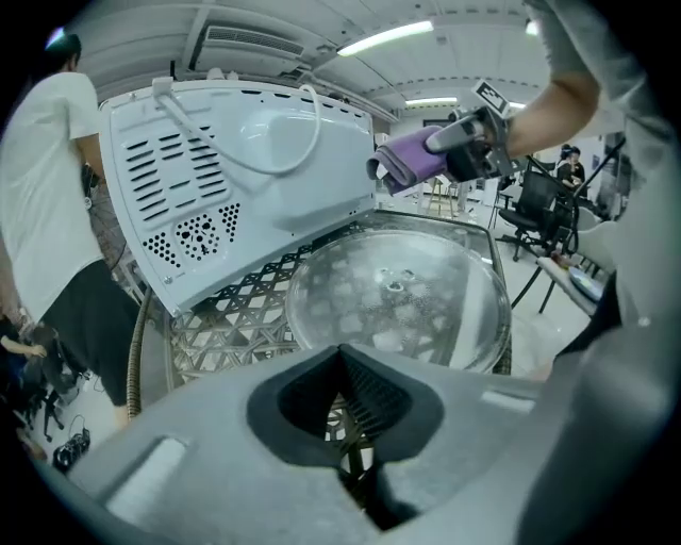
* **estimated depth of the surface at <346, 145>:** 0.221 meters
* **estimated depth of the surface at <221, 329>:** 0.159 meters
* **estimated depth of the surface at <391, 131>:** 3.676 meters
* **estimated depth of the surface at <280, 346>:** 0.143 meters
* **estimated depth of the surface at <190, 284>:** 0.143 meters
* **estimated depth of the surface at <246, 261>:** 0.191 meters
